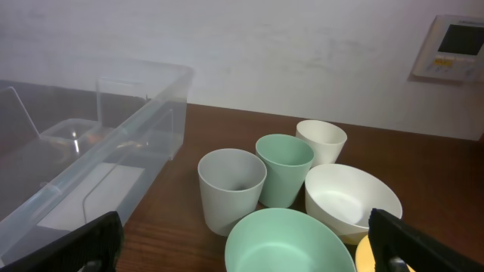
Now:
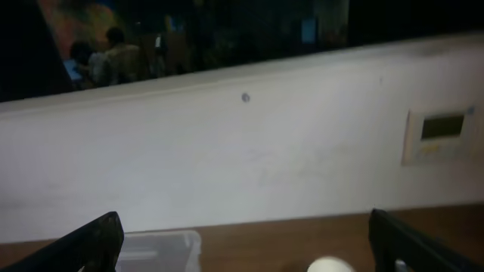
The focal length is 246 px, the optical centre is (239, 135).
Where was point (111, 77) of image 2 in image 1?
out of view
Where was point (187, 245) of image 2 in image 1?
[180, 74]
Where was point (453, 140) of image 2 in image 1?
[469, 58]
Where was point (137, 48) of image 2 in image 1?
out of view
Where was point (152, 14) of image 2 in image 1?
out of view
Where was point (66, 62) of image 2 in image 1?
out of view
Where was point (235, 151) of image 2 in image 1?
[247, 17]
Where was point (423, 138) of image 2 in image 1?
[440, 48]
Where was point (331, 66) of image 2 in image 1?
out of view
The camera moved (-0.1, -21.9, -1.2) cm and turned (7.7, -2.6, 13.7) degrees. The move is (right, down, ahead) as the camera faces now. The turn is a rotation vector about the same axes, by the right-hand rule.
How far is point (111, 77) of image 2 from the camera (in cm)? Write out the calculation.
Same point in image 1: out of view, so can't triangulate
Estimated depth ~ 54.6 cm
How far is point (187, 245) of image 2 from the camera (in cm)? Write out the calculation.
Same point in image 1: (180, 74)
Lens distortion: small
Corrected for the turn = (180, 74) rotated by (-7.7, 2.6, -13.7) degrees = (184, 122)
Disparity in y = 122 - 245 = -123 px
Pixels from centre = 122 - 135 = -13 px
Depth = (focal length * move down - pixels from centre * move ahead) / disparity = (246 * (-21.9) - (-13) * (-1.2)) / (-123) = (-5387.4 - 15.6) / (-123) = -5403 / (-123) = 43.9 cm
